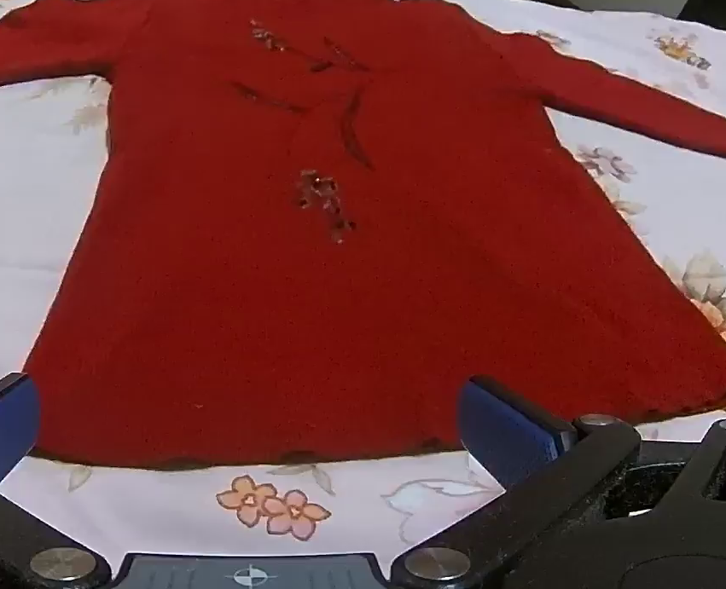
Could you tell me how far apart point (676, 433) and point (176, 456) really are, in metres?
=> 0.249 metres
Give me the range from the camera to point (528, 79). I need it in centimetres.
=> 57.7 centimetres
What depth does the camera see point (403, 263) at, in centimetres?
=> 35.7 centimetres
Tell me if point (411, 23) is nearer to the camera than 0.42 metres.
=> No
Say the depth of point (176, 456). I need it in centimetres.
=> 24.0 centimetres
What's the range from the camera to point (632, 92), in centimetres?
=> 62.0 centimetres
